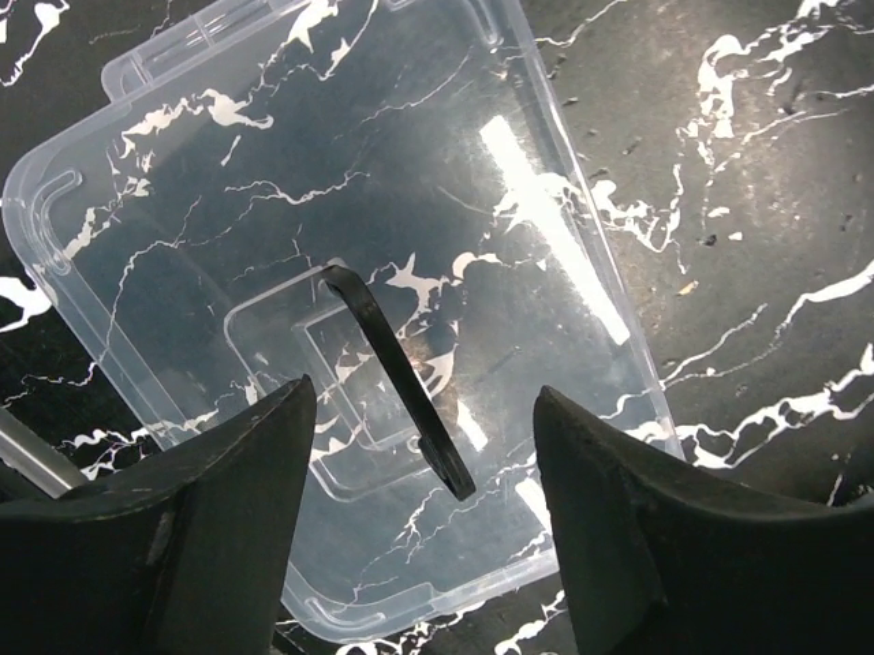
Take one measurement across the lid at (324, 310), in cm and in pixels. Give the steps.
Actual size: about 18.5 cm
Edges: (117, 387), (588, 213)
Size in pixels = sqrt((588 - 117)^2 + (387 - 213)^2) = 502 px
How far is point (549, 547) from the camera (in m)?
0.234
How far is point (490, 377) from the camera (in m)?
0.206
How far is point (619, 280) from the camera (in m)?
0.195
